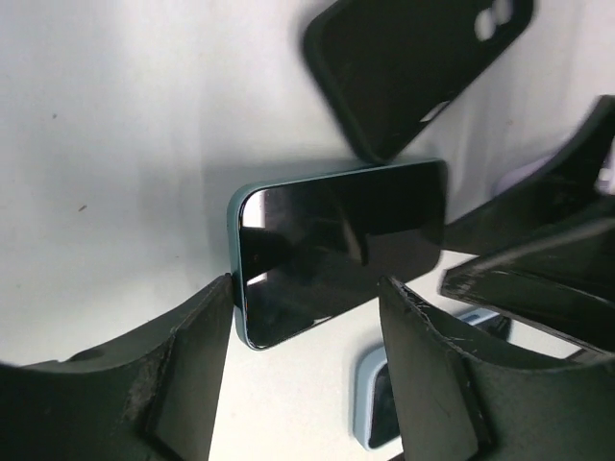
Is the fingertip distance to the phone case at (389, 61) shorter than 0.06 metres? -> No.
